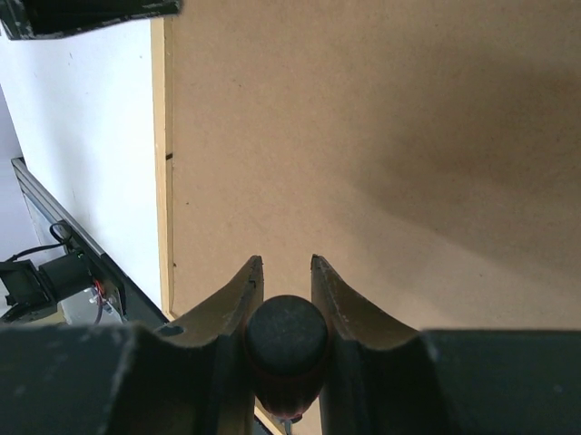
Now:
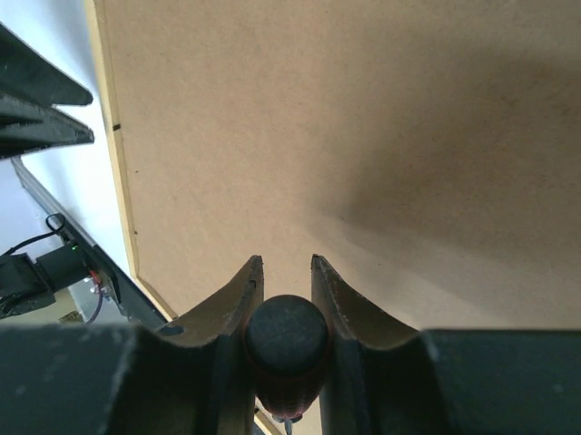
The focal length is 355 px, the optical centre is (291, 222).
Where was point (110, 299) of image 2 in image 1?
[112, 311]
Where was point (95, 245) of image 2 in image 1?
[104, 254]
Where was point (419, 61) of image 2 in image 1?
[548, 85]
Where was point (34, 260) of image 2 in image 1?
[36, 267]
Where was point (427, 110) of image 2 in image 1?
[549, 131]
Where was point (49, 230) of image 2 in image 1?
[55, 240]
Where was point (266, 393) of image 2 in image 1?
on the gripper
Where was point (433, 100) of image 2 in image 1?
[558, 122]
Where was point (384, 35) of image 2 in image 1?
[511, 59]
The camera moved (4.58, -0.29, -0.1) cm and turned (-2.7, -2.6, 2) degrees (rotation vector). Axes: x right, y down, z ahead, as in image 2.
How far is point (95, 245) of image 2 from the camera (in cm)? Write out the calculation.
In image 1: (104, 254)
Lens distortion: small
Without the rotation = (104, 254) rotated by (2.7, 2.6, -2) degrees = (126, 243)
Parallax in x = 126 - 95 = 31 px
Pixels from centre = 126 - 291 = -165 px
Depth = (focal length · move right - pixels from centre · move ahead) / parallax = (355 · 4.58 - (-165) · (-0.1)) / 31 = (1625.9 - 16.5) / 31 = 1609.4 / 31 = 51.9 cm
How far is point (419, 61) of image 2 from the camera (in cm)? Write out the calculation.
In image 1: (548, 85)
Lens distortion: small
Without the rotation = (548, 85) rotated by (2.7, 2.6, -2) degrees = (574, 50)
Parallax in x = 574 - 419 = 155 px
Pixels from centre = 574 - 291 = 283 px
Depth = (focal length · move right - pixels from centre · move ahead) / parallax = (355 · 4.58 - 283 · (-0.1)) / 155 = (1625.9 - (-28.3)) / 155 = 1654.2 / 155 = 10.7 cm
